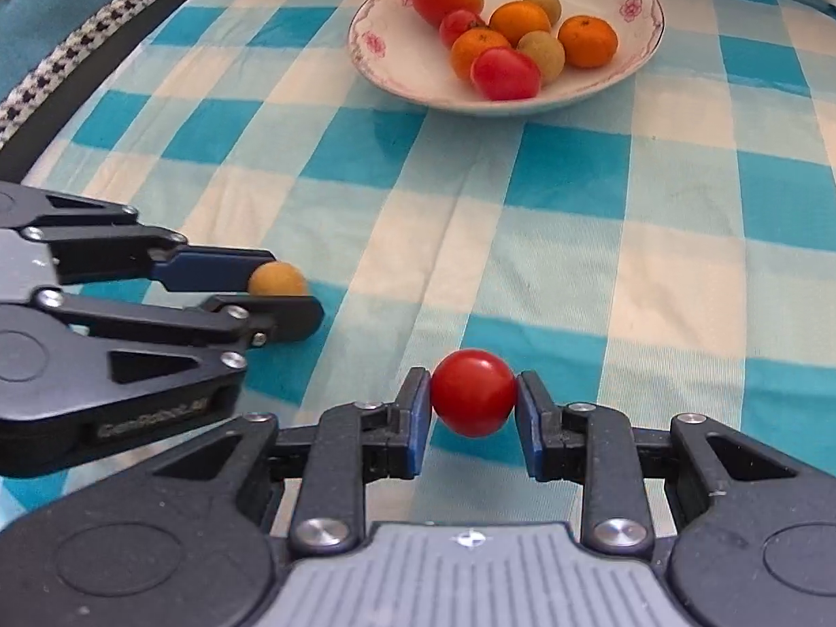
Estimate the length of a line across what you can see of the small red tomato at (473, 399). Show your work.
Real size ~ 2.5 cm
Endpoints: (473, 349), (473, 437)
Size in pixels = 437 - 349 = 88 px
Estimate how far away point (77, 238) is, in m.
0.142
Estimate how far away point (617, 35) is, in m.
0.274
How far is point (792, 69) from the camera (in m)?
0.257
